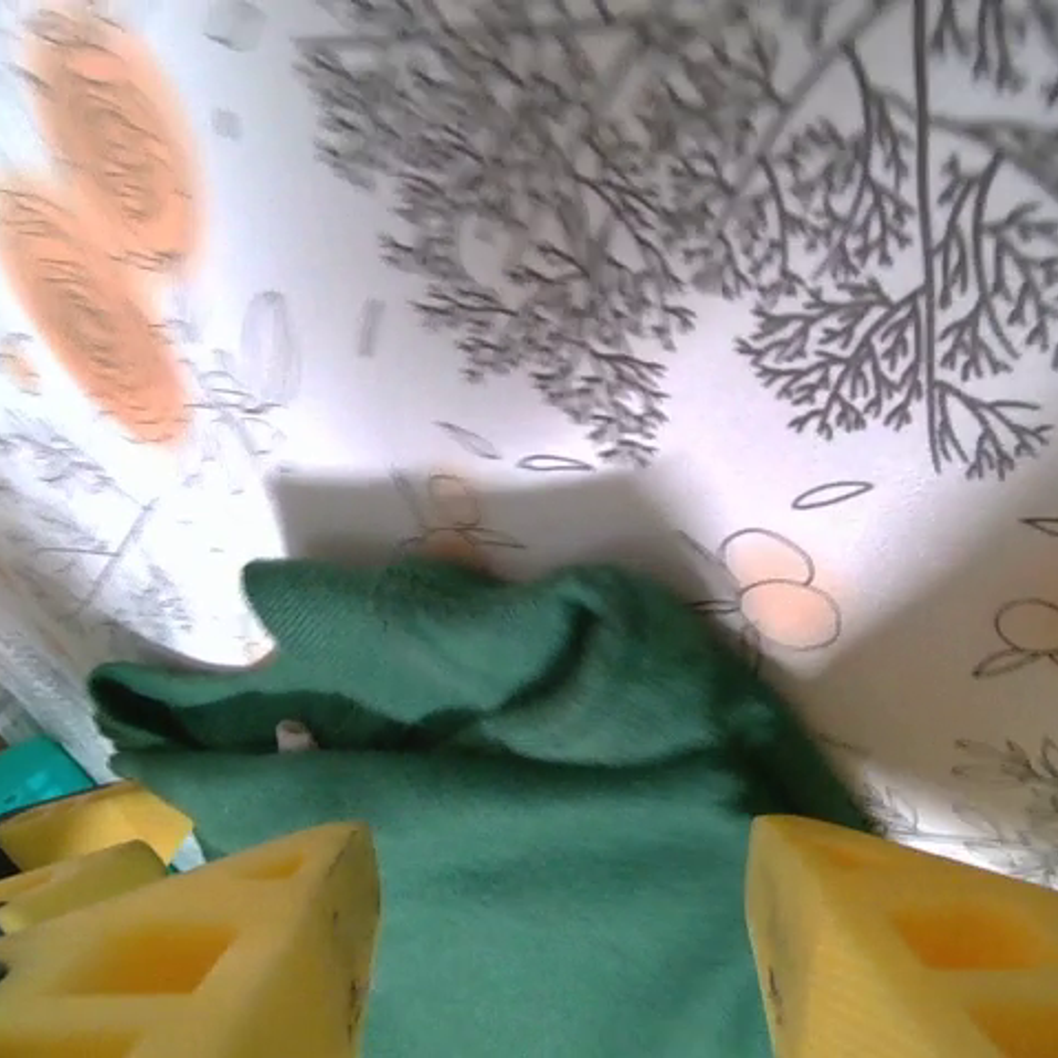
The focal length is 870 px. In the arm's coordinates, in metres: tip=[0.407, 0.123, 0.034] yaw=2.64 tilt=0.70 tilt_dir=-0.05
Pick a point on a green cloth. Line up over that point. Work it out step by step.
Green cloth: at (557, 752)
Going straight down, the gripper lands at: (647, 748)
Error right in the image ≈ -0.012 m
Error up in the image ≈ -0.009 m
Image right, in the arm's axes = (cos(yaw), sin(yaw)) = (cos(2.64), sin(2.64)) = (-0.877, 0.481)
Image up, in the arm's axes = (-sin(yaw), cos(yaw)) = (-0.481, -0.877)
Move = error right · image right + error up · image up = -0.012 · (-0.877, 0.481) + (-0.009) · (-0.481, -0.877) = (0.015, 0.002) m
Goal = tip + move = (0.407, 0.123) + (0.015, 0.002) = (0.422, 0.125) m
Distance to move = √(0.015² + 0.002²) = 0.015 m
Lined up already (within 0.02 m)? 0.015 < 0.02, so yes
